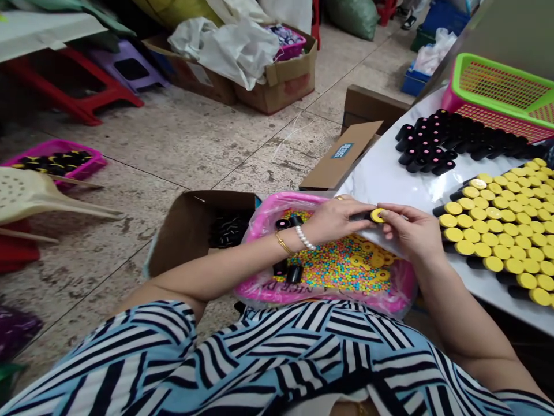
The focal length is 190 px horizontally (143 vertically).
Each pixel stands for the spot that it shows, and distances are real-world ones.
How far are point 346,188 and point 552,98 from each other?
691 millimetres

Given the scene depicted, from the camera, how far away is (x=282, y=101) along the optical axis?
1.28 m

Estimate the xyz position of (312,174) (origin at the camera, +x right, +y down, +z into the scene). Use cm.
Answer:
(13.2, -17.4, 71.8)

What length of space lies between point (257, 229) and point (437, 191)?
0.38 metres

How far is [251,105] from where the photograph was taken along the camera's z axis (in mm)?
1374

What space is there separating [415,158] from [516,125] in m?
0.32

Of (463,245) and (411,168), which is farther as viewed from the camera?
(411,168)

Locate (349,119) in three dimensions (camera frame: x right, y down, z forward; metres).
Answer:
(0.386, -0.650, 0.951)

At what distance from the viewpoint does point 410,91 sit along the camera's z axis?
4.284 feet

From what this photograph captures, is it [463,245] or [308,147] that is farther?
[308,147]

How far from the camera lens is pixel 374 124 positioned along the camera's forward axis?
2.345ft

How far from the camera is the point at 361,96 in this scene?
745mm

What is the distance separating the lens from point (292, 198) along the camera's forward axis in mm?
391

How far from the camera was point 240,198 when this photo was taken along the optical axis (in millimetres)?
1252

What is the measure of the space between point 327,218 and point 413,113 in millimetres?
472

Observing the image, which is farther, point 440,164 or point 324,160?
point 324,160

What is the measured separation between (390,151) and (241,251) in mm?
395

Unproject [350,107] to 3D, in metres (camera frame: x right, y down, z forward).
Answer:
(0.350, -0.659, 0.854)

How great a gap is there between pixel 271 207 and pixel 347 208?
0.16 m

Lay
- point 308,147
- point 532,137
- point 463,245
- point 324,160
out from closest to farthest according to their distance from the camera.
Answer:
point 463,245, point 532,137, point 324,160, point 308,147

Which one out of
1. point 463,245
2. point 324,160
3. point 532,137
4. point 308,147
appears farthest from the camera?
point 308,147

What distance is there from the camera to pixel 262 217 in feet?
1.25

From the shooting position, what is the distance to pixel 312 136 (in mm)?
1261
